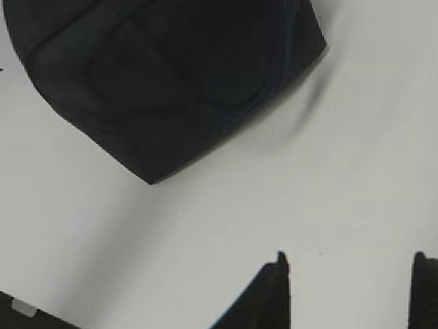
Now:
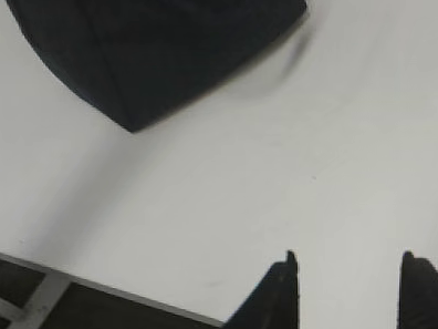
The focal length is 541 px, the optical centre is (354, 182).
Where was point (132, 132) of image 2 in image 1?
[150, 183]
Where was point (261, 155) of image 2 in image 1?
[273, 219]
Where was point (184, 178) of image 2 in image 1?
[200, 241]
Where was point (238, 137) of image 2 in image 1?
[252, 196]
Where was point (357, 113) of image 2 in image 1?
[369, 177]
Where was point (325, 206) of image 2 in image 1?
[330, 284]
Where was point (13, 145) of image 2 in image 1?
[40, 189]
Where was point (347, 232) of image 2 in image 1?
[349, 314]
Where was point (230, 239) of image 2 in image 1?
hidden
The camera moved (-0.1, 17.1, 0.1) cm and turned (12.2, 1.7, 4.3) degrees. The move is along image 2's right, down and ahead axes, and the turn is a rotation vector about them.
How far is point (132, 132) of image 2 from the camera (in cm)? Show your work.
In image 1: (150, 183)
Lens distortion: small
With the camera's turn undone = (150, 183) rotated by (-12.2, -1.7, -4.3) degrees = (131, 317)
Parallax in y = 317 − 132 = 185 px
Pixels from centre = 317 − 182 = 135 px
Depth = (focal length × move down − pixels from centre × move ahead) / parallax = (541 × 17.1 − 135 × 0.1) / 185 = (9251.1 − 13.5) / 185 = 9237.6 / 185 = 49.9 cm
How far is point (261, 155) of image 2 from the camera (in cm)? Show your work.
In image 1: (273, 219)
Lens distortion: small
With the camera's turn undone = (273, 219) rotated by (-12.2, -1.7, -4.3) degrees = (261, 346)
Parallax in y = 346 − 155 = 191 px
Pixels from centre = 346 − 182 = 164 px
Depth = (focal length × move down − pixels from centre × move ahead) / parallax = (541 × 17.1 − 164 × 0.1) / 191 = (9251.1 − 16.4) / 191 = 9234.7 / 191 = 48.3 cm
